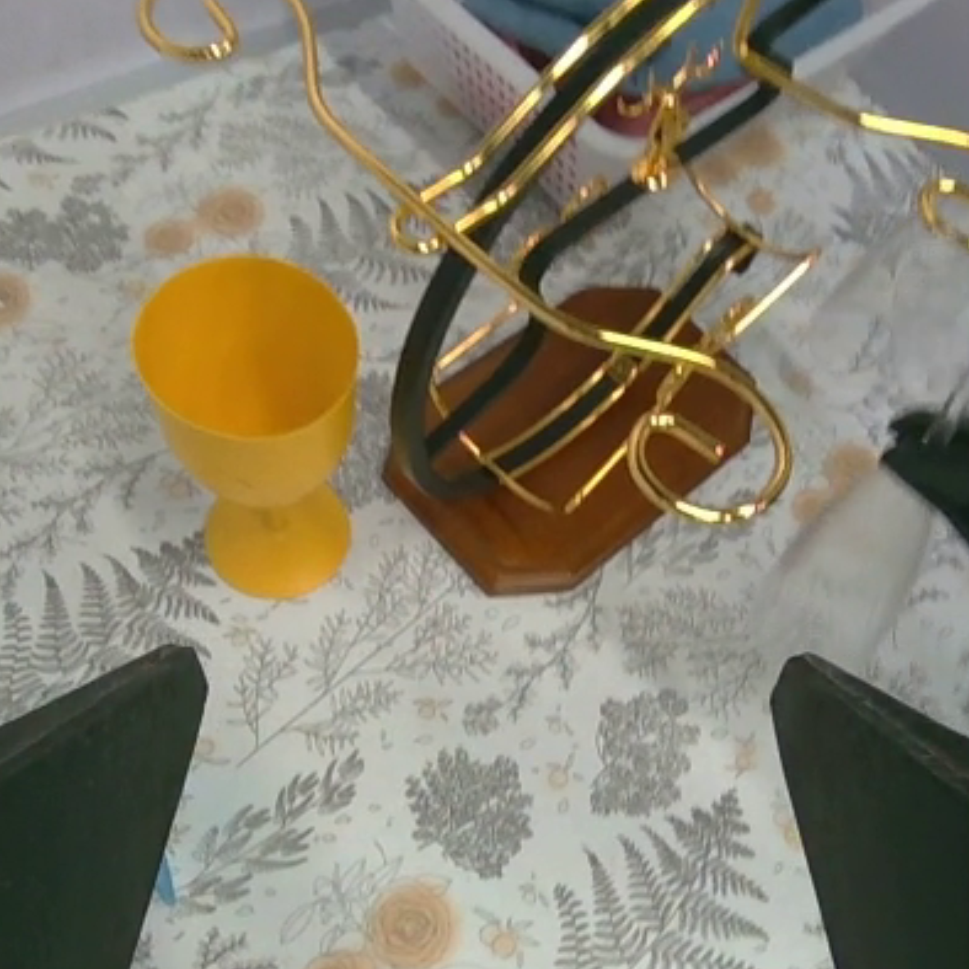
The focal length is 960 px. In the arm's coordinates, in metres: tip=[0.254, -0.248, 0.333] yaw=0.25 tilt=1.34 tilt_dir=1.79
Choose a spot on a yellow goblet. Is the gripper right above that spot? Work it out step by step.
Yellow goblet: pixel (244, 340)
Where the gripper would land: (380, 903)
Error right in the picture ≈ -0.074 m
Error up in the picture ≈ 0.205 m
Picture right, in the arm's axes = (cos(yaw), sin(yaw)) = (cos(0.25), sin(0.25)) = (0.969, 0.247)
Picture up, in the arm's axes = (-sin(yaw), cos(yaw)) = (-0.247, 0.969)
Move = error right * picture right + error up * picture up = -0.074 * (0.969, 0.247) + 0.205 * (-0.247, 0.969) = (-0.122, 0.180) m
Goal = tip + move = (0.254, -0.248) + (-0.122, 0.180) = (0.132, -0.068) m
Distance to move = sqrt((-0.122)^2 + 0.180^2) = 0.217 m
Lined up (within 0.02 m)? 0.217 >= 0.02, so no
